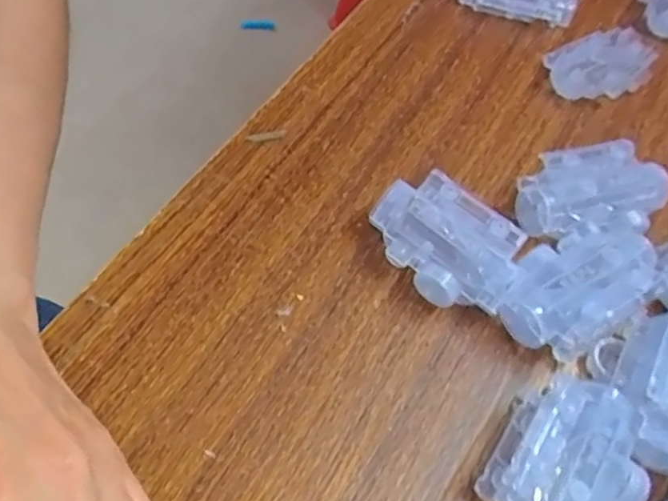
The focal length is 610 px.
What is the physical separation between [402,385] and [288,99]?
0.165 meters

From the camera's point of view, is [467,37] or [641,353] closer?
[641,353]

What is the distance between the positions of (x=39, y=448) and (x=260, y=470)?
0.088 meters

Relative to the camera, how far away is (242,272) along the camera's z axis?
273 mm

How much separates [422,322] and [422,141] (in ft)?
0.335

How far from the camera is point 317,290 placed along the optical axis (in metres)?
0.274

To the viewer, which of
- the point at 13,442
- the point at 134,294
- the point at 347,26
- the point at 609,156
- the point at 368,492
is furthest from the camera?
the point at 347,26

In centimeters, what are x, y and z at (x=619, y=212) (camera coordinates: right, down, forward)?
(13.0, -1.7, 29.0)

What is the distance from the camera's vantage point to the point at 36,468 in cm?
16.6

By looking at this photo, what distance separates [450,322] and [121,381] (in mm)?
144

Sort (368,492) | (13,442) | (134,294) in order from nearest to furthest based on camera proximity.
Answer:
(13,442) < (368,492) < (134,294)

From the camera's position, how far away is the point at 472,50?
36.3cm

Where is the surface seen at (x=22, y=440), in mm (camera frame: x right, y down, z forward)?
(-91, 55, 169)

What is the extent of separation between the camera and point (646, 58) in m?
0.368

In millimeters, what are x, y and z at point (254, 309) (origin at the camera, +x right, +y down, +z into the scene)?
(-35, 26, 265)

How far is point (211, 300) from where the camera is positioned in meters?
0.264

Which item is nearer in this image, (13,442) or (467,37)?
(13,442)

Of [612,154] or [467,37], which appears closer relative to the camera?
[612,154]

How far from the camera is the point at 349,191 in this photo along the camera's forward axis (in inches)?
11.99

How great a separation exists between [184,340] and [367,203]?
0.367ft

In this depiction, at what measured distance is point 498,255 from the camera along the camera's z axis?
0.265 m

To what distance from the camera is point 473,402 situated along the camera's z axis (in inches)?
10.16

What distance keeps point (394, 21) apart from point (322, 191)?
13.9 cm
